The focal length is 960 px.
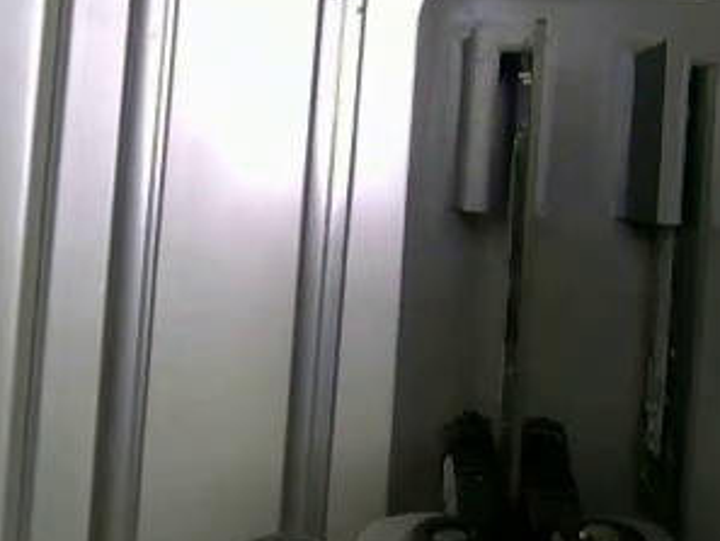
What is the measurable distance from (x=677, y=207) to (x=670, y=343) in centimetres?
2.7

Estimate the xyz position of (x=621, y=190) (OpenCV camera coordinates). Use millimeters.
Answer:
(54, -16, 192)

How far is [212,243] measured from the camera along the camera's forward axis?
20.4 cm

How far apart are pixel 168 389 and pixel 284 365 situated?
0.025 m

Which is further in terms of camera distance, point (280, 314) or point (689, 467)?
point (280, 314)

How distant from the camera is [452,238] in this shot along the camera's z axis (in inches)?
7.64

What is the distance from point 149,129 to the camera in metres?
0.204

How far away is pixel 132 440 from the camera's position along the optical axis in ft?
0.684

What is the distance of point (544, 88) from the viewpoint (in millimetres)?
167

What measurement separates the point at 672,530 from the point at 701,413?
24 mm

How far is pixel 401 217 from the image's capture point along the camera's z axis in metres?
0.201

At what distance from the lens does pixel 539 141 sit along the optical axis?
6.63 inches

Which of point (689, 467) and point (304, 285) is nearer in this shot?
point (689, 467)

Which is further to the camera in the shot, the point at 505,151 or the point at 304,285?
the point at 304,285

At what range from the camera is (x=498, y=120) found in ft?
0.557

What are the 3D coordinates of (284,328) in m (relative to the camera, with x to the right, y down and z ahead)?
(-0.016, 0.012, 0.205)

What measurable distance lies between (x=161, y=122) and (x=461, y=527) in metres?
0.121

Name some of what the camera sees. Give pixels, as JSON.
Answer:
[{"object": "ram", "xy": [515, 285]}]
